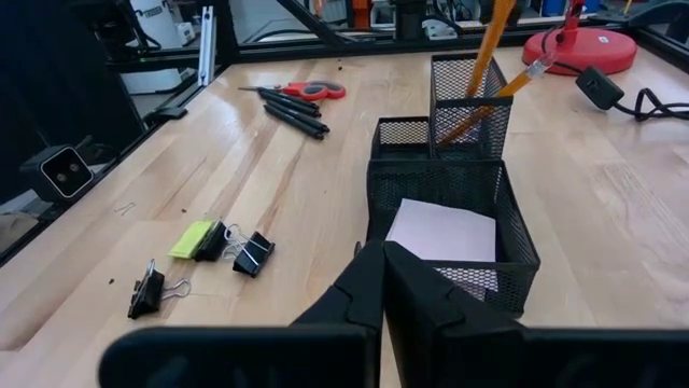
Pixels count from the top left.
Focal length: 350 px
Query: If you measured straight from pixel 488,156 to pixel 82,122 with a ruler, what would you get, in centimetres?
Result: Around 189 centimetres, point to point.
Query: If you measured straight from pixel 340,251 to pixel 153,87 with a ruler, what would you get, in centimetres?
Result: Around 325 centimetres, point to point.
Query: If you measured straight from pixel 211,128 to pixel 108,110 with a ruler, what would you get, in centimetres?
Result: Around 152 centimetres, point to point.
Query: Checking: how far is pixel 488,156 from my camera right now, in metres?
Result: It's 0.28 metres away.
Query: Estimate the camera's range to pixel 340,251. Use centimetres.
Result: It's about 28 centimetres away.
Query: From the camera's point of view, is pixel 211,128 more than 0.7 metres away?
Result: nope
